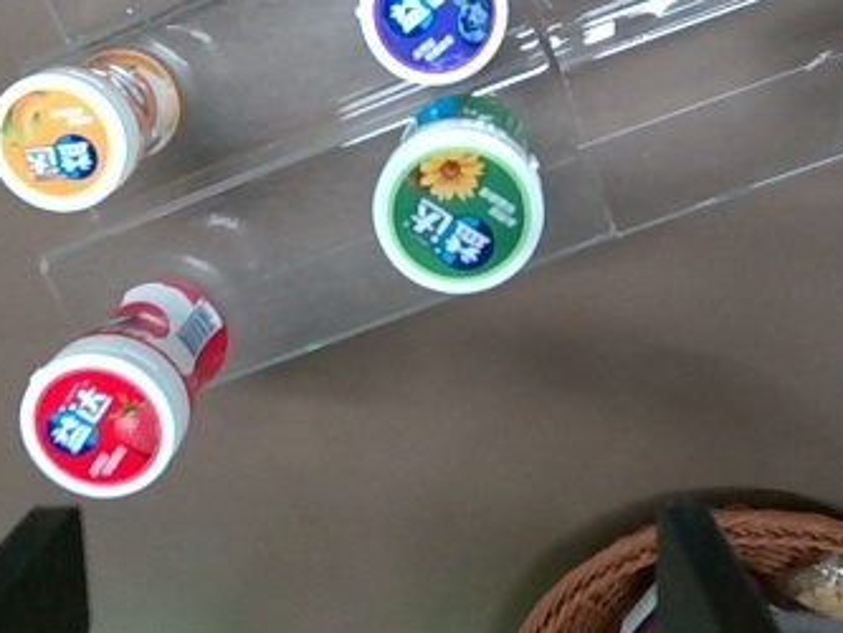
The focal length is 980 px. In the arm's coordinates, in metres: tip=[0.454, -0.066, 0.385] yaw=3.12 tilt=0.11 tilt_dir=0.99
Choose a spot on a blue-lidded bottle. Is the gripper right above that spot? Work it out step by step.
Blue-lidded bottle: pixel (431, 8)
Spot straight below the gripper: (443, 232)
Gap right in the picture ≈ -0.007 m
Gap up in the picture ≈ 0.068 m
Picture right, in the arm's axes = (cos(yaw), sin(yaw)) = (cos(3.12), sin(3.12)) = (-1.000, 0.022)
Picture up, in the arm's axes = (-sin(yaw), cos(yaw)) = (-0.022, -1.000)
Move = gap right × picture right + gap up × picture up = -0.007 × (-1.000, 0.022) + 0.068 × (-0.022, -1.000) = (0.006, -0.068) m
Target = tip + move = (0.454, -0.066) + (0.006, -0.068) = (0.460, -0.134) m
Distance to move = √(0.006² + (-0.068)²) = 0.068 m
Lined up (within 0.02 m)? 0.068 ≥ 0.02, so no
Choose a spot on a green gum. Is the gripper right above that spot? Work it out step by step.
Green gum: pixel (456, 201)
Spot straight below the gripper: (443, 232)
Gap right in the picture ≈ 0.004 m
Gap up in the picture ≈ 0.010 m
Picture right, in the arm's axes = (cos(yaw), sin(yaw)) = (cos(3.12), sin(3.12)) = (-1.000, 0.022)
Picture up, in the arm's axes = (-sin(yaw), cos(yaw)) = (-0.022, -1.000)
Move = gap right × picture right + gap up × picture up = 0.004 × (-1.000, 0.022) + 0.010 × (-0.022, -1.000) = (-0.004, -0.010) m
Target = tip + move = (0.454, -0.066) + (-0.004, -0.010) = (0.450, -0.076) m
Distance to move = √((-0.004)² + (-0.010)²) = 0.011 m
Lined up (within 0.02 m)? 0.011 < 0.02, so yes
